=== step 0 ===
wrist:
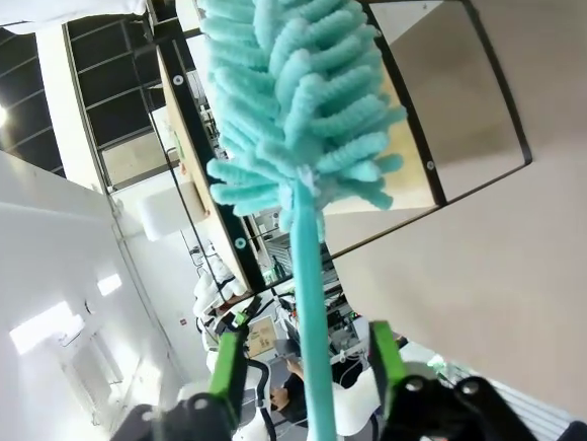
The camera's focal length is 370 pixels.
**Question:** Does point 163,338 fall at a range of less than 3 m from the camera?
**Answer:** no

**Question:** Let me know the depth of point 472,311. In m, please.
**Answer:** 0.57 m

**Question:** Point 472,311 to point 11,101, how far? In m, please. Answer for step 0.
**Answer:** 7.19 m

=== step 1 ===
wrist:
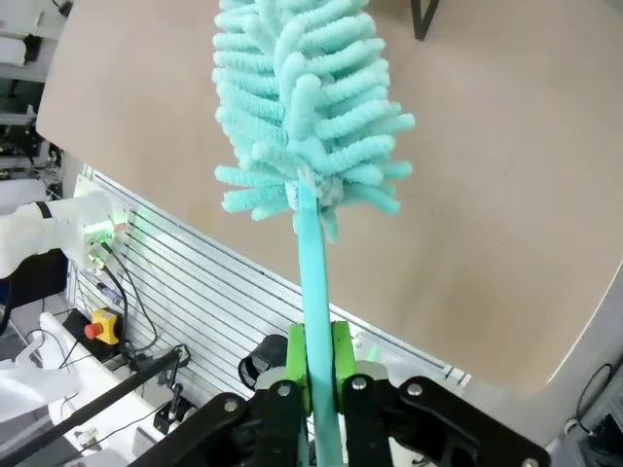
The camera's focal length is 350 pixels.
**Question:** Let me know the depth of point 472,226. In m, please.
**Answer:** 0.42 m

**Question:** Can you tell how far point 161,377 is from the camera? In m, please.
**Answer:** 0.78 m

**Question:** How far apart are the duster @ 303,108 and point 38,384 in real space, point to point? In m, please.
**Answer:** 0.90 m

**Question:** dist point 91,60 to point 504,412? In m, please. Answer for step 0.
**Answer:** 7.16 m

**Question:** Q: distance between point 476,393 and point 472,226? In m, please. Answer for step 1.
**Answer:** 1.11 m

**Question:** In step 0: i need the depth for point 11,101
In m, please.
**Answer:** 4.85 m

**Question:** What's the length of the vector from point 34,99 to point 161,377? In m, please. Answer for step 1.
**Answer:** 2.04 m

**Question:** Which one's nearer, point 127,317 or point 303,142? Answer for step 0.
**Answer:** point 303,142

